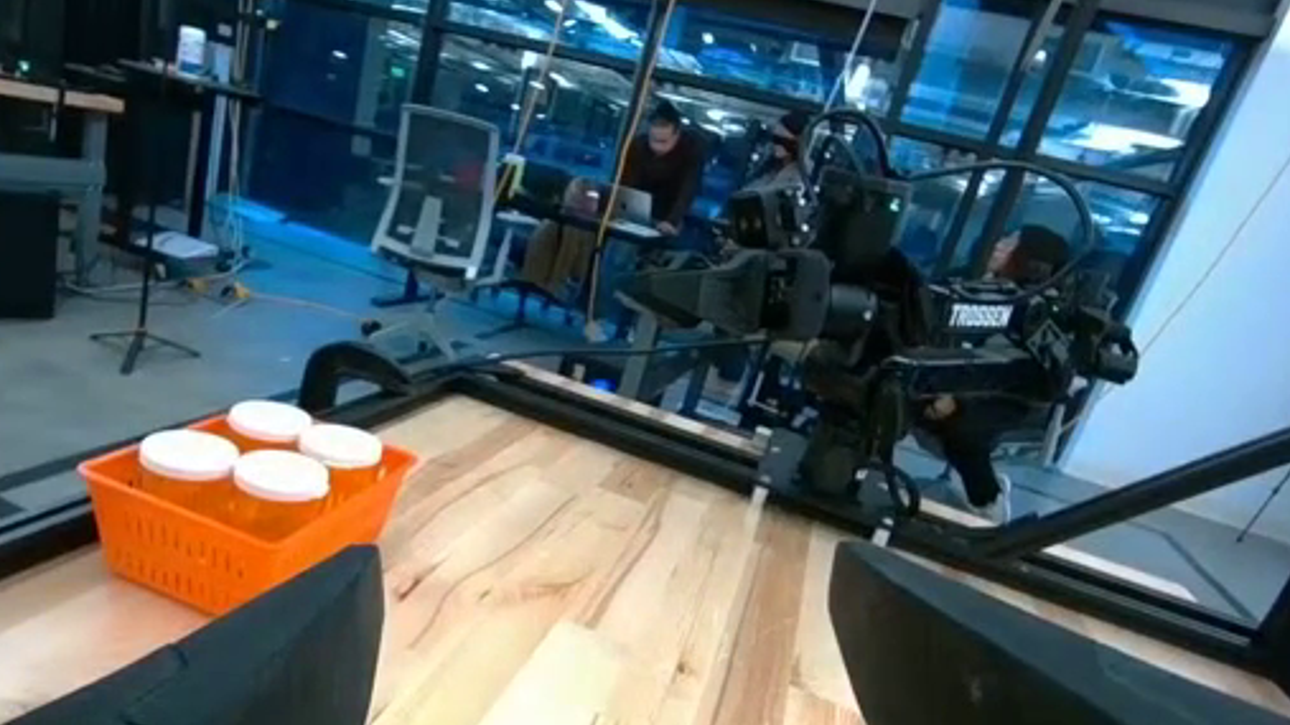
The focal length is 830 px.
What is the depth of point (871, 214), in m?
0.611
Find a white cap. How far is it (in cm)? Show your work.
Position in the image: (181, 454)
Endpoints: (141, 455), (237, 455)
Span in pixels = 237 − 141 = 96 px
Physical span ≈ 4.4 cm
Depth = focal length × physical span ÷ span in pixels = 830 × 4.4 ÷ 96 = 38.0 cm
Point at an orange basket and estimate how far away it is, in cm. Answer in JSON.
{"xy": [174, 553], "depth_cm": 38.7}
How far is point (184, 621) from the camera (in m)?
0.388
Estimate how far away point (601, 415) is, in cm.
83.3
